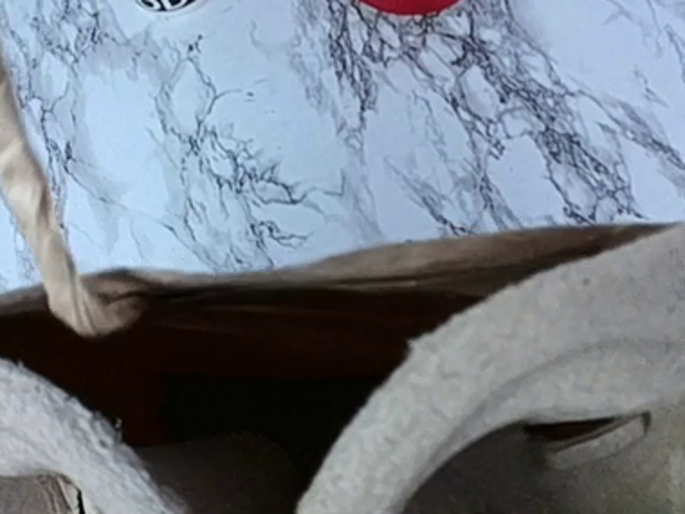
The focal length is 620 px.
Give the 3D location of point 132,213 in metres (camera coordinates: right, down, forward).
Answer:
(-0.137, -0.028, 0.390)

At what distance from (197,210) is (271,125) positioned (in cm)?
7.4

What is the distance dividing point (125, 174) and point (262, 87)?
0.109 metres

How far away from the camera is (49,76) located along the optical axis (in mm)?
417

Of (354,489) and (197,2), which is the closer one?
(354,489)

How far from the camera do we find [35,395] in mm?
61

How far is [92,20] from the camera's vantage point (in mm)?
427

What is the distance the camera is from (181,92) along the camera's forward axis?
1.341 feet

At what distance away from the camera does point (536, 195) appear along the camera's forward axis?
1.261 ft

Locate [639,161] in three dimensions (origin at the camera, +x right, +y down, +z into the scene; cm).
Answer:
(20.2, -6.6, 38.9)

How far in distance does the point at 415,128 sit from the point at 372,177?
0.044 m

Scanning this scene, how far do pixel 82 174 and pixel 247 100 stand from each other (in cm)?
12.4

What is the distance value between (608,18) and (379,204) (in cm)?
23.1

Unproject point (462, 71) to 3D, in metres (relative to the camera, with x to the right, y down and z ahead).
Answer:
(0.082, -0.127, 0.407)

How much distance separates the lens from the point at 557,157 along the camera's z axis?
0.391 m

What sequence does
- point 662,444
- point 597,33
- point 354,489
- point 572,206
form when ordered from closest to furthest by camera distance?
1. point 354,489
2. point 662,444
3. point 572,206
4. point 597,33

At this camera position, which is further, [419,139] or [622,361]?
[419,139]

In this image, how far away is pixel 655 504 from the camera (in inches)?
4.13

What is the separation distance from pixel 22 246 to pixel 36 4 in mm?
205

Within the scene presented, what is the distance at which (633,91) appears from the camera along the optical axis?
40.1cm

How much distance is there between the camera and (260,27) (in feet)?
1.374

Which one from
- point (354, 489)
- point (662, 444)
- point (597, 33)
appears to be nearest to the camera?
point (354, 489)

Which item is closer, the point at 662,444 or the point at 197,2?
the point at 662,444
